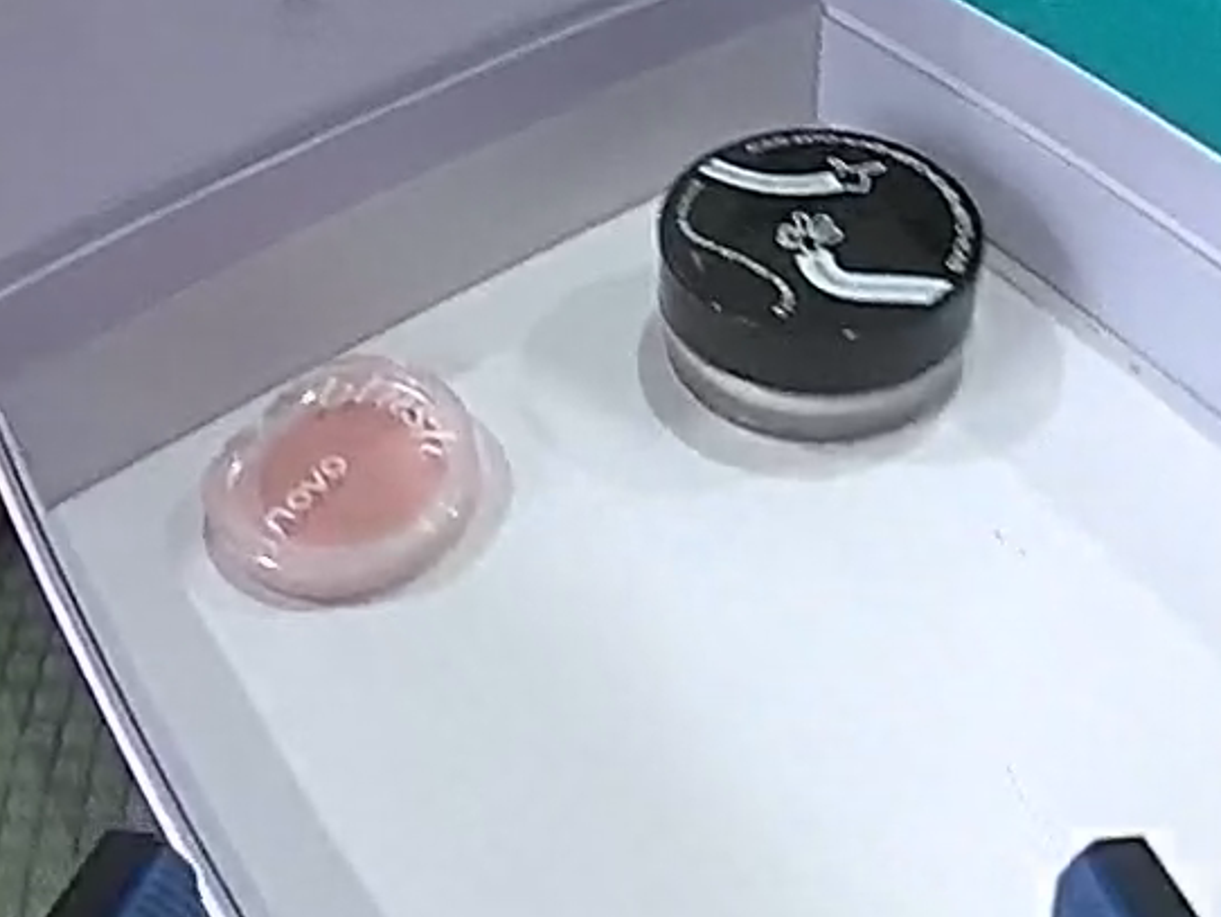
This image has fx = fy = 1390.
What does the black-lidded jar measure across? [cm] 6.2 centimeters
